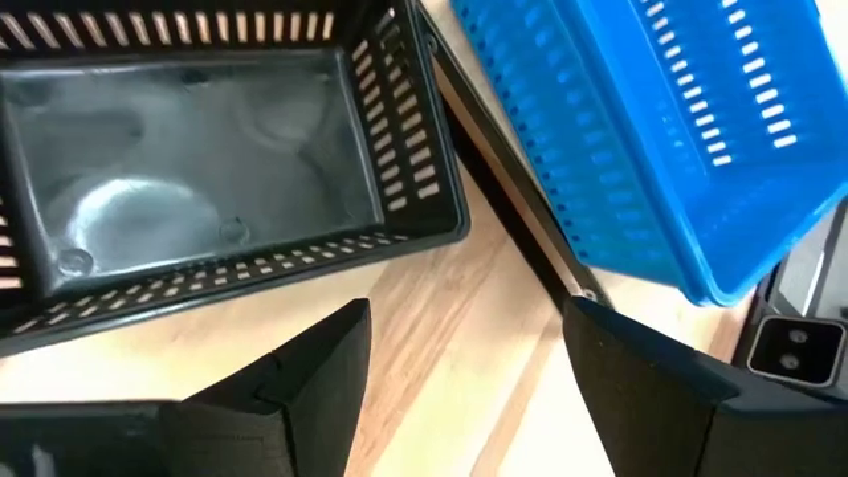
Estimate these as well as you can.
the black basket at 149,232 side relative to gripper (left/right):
left
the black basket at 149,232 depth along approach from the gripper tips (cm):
5.4
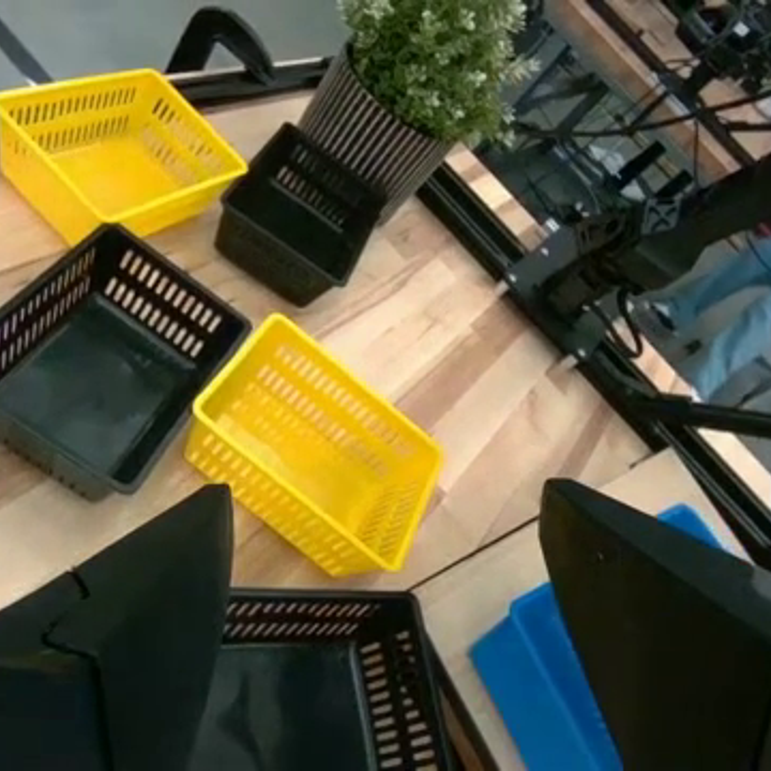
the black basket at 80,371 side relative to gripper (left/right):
left
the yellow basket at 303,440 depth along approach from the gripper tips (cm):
35.6
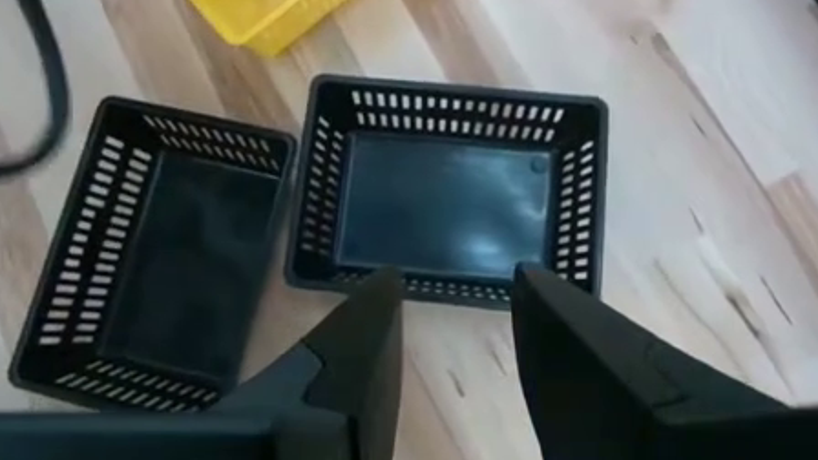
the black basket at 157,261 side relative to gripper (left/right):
left
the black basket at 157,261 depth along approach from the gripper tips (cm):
21.9
